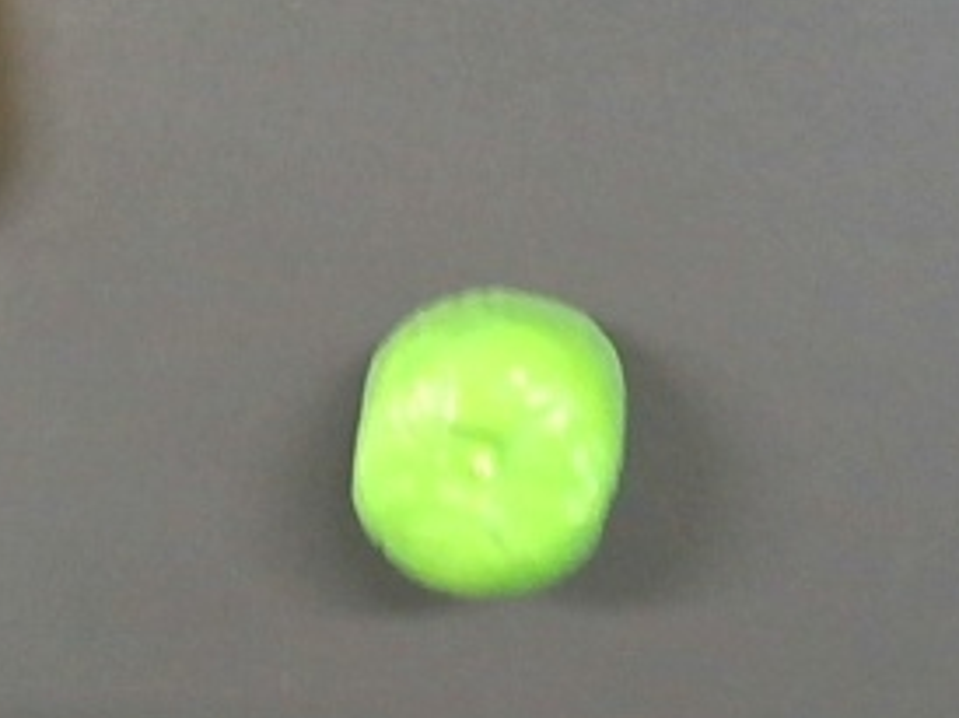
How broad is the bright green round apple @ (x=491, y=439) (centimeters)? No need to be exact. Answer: 6 cm
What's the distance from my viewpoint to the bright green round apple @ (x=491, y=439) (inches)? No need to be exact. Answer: 12 in
